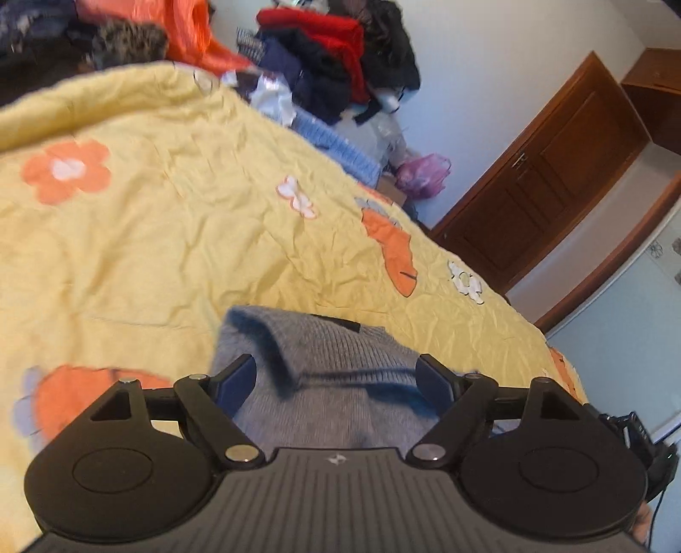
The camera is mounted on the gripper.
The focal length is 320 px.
I'd like to know the distance between point (337,402) and point (559,58). I need it in cm. Answer in JSON. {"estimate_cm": 255.3}
From the camera, how far is point (344,58), in cm? Answer in JSON. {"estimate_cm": 116.5}
What's the length of the vector from point (336,179) to point (325,392), in cm? Answer in JSON. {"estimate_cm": 37.2}
I want the depth gap: how far behind point (325,392) is point (559,58), in cm? Answer in JSON. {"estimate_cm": 117.7}
Point (444,218) vs point (337,402): is the first one farther from the camera? Answer in JSON. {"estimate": true}
